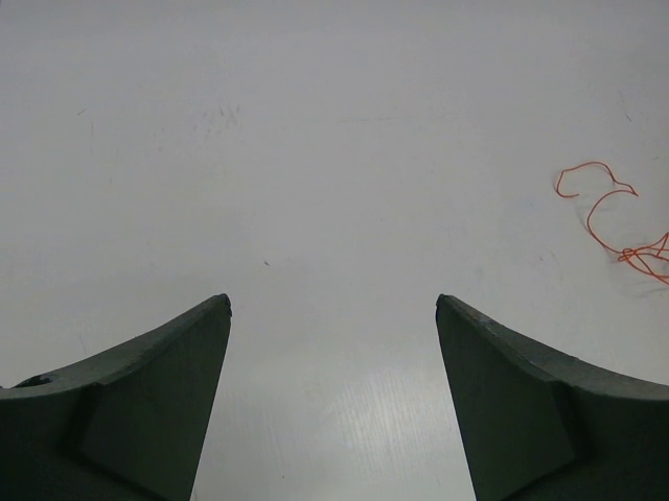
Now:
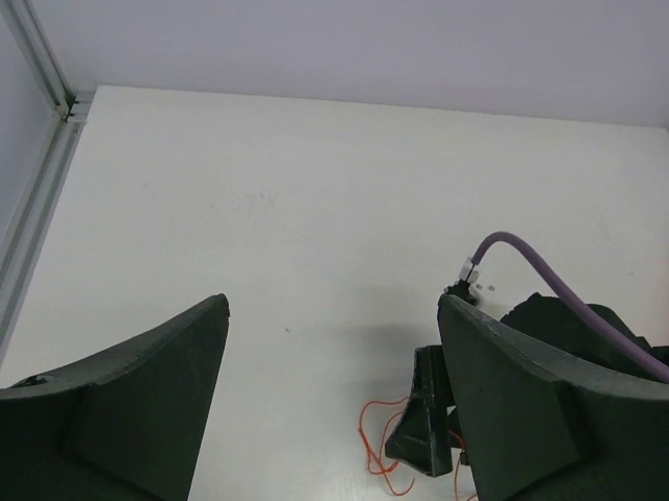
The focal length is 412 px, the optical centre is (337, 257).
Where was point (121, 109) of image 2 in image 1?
[34, 21]
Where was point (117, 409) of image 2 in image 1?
on the gripper
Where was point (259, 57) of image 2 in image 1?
out of view
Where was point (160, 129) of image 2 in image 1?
[87, 43]
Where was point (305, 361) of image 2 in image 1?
[291, 296]
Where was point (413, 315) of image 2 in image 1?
[409, 231]
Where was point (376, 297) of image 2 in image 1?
[366, 216]
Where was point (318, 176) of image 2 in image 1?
[284, 81]
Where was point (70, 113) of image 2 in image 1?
out of view
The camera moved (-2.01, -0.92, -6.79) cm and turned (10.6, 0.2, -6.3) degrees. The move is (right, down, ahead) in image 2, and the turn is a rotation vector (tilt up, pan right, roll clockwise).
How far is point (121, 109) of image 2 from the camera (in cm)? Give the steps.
Match in image 1: (34, 21)
Lens distortion: small
Without the rotation = (34, 21) rotated by (-10.6, -0.2, 6.3) degrees = (80, 85)
Shift in x = 80 - 121 = -41 px
Pixels from centre = 80 - 337 = -257 px
Depth = (focal length · move right - pixels from centre · move ahead) / shift = (412 · (-2.01) - (-257) · (-6.79)) / (-41) = (-828.12 - 1745.03) / (-41) = -2573.15 / (-41) = 62.8 cm
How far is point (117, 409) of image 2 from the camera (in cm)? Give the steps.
Match in image 1: it moves with the camera, so can't triangulate
Estimated depth ≈ 7.5 cm
